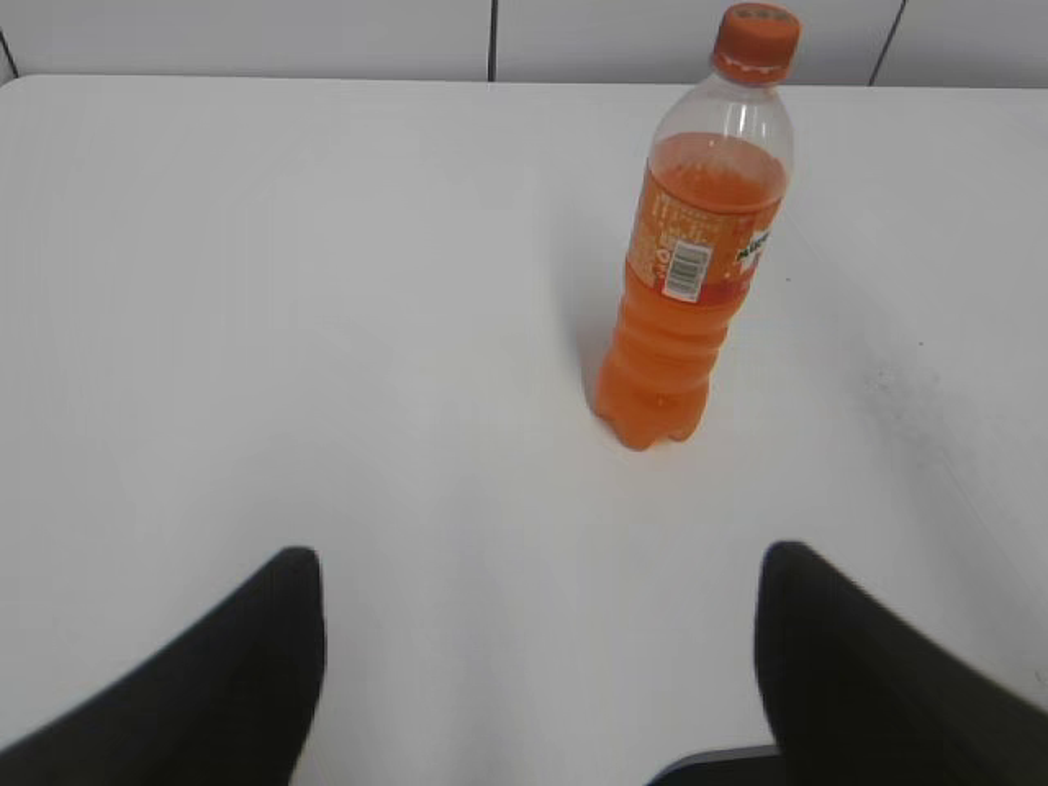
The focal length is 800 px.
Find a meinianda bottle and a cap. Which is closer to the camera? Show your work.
Meinianda bottle: at (680, 287), depth ≈ 31.2 cm
Cap: at (757, 40), depth ≈ 25.7 cm
Compare the depths: 25.7 < 31.2
Closer to the camera: cap
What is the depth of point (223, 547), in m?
0.325
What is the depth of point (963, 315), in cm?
45.8
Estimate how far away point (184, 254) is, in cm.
44.0
